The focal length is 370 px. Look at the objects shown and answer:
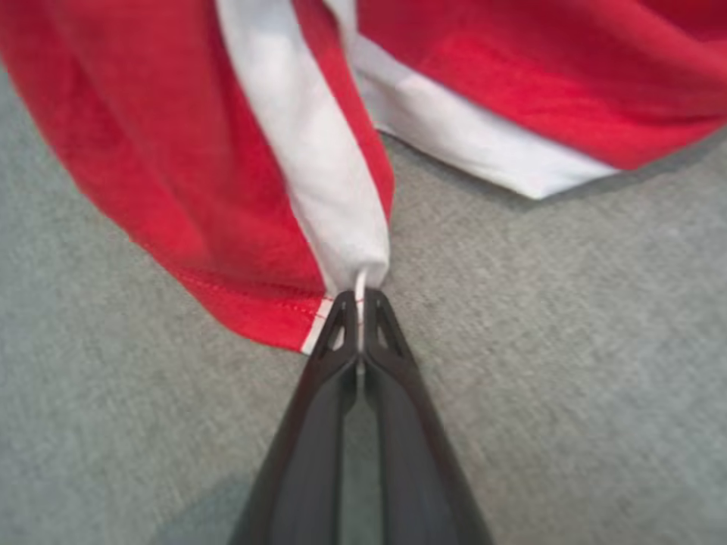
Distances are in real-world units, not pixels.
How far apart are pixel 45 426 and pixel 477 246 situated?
0.133 meters

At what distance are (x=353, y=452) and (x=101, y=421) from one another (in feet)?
0.231

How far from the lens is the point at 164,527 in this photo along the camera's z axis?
91 millimetres

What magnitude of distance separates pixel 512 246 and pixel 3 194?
0.557 ft

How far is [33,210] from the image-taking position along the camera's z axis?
0.119 meters

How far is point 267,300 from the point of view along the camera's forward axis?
9.8cm

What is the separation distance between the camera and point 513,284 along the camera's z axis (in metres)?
0.101

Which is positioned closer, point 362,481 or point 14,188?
point 362,481

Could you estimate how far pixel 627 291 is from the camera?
3.93 inches

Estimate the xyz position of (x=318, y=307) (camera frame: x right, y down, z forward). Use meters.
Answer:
(-0.012, 0.009, 0.098)

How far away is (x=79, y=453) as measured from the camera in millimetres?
97

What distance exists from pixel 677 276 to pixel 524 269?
0.132 ft

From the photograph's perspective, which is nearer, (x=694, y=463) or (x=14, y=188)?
(x=694, y=463)

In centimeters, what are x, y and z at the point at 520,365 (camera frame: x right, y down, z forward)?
(4.0, 2.3, 9.6)

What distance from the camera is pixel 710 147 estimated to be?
11.0cm

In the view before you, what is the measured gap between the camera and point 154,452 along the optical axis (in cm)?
9.5

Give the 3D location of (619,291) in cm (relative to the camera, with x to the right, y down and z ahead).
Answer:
(6.7, 0.5, 10.0)

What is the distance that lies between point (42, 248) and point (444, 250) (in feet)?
0.418

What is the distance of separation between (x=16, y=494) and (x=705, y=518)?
17.7 centimetres

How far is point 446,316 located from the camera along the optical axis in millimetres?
99
